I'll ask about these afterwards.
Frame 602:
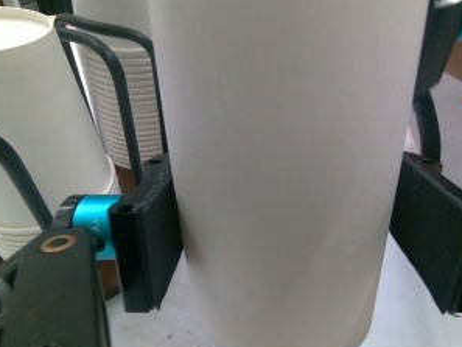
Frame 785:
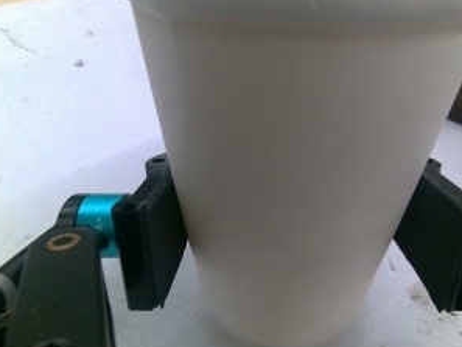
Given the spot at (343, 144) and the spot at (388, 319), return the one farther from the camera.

spot at (388, 319)

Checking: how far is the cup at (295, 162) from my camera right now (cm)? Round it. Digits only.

5

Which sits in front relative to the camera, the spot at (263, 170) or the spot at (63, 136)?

spot at (263, 170)

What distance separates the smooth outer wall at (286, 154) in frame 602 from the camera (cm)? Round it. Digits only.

6

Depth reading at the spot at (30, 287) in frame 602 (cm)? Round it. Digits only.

6

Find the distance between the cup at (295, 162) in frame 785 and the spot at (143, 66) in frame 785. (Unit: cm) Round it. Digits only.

18

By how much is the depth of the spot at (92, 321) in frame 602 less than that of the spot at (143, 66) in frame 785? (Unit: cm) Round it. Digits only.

15

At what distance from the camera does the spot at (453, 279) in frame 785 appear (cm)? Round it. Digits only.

6

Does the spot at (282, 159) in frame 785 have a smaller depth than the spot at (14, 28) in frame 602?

yep

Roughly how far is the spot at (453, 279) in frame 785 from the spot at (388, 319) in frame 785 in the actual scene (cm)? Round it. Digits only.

6

